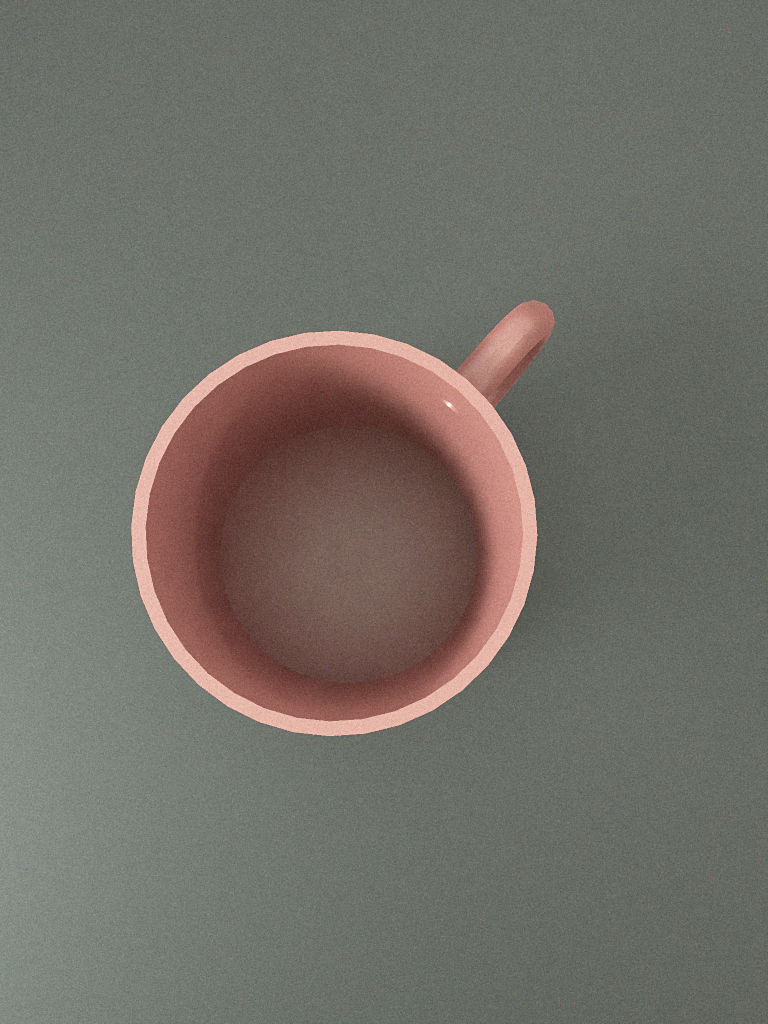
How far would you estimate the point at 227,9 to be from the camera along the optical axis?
1.192 ft

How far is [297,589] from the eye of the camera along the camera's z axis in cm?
34.4

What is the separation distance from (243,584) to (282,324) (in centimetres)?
8.3

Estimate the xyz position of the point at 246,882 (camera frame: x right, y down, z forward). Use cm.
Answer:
(-4.2, 11.3, 34.1)

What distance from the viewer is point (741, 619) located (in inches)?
13.70

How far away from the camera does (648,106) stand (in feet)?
1.185

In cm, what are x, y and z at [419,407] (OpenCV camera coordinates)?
(0.9, -2.7, 28.6)

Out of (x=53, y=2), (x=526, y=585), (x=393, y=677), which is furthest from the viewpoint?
(x=53, y=2)

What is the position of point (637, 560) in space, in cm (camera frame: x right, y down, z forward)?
(7.9, 1.5, 34.9)

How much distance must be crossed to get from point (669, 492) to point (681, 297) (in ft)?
0.205

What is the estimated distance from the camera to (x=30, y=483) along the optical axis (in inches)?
13.82

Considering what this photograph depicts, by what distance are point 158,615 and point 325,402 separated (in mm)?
94

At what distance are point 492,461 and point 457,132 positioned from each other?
5.89 inches

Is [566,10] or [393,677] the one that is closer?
[393,677]

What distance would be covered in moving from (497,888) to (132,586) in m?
0.145

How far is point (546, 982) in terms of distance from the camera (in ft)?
1.113

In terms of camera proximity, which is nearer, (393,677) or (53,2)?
(393,677)

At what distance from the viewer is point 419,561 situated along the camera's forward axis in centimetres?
34.5

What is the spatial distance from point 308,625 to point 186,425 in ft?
0.381

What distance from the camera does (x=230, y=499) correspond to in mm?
342

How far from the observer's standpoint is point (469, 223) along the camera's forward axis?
1.174 feet

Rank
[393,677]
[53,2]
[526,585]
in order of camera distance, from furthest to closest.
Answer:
[53,2]
[393,677]
[526,585]
